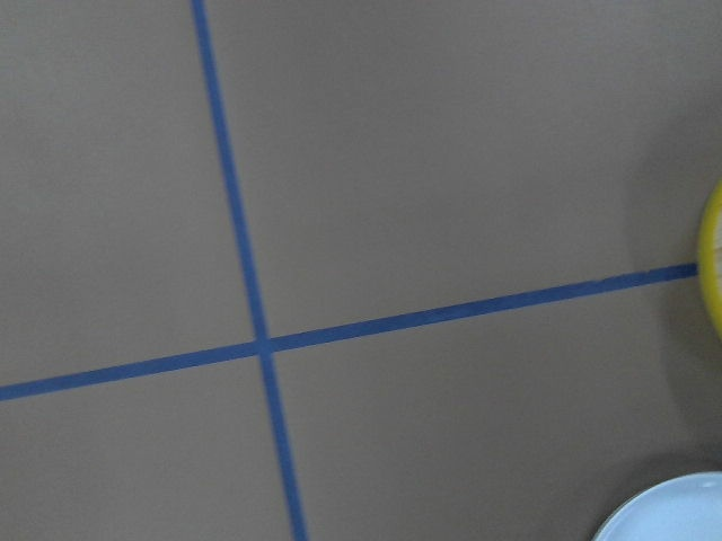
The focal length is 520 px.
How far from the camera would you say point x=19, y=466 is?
around 41.5 cm
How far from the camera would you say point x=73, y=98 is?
around 42.3 cm
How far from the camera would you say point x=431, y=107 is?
around 40.4 cm
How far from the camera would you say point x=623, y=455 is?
around 38.4 cm
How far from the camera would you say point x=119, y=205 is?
around 41.7 cm
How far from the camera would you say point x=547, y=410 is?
around 38.9 cm
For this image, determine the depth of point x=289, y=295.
around 40.6 cm
